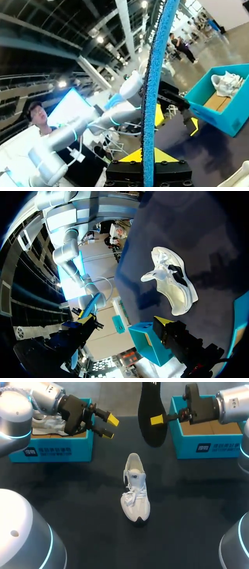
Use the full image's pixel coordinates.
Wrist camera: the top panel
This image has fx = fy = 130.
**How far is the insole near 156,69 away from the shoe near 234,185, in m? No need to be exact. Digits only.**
0.37

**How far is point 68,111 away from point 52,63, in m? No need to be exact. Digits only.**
4.61

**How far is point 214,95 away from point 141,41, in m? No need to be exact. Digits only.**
6.93

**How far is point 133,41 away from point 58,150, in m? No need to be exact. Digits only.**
7.14

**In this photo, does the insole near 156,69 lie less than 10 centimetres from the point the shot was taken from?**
yes

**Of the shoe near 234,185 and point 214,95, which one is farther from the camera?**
point 214,95

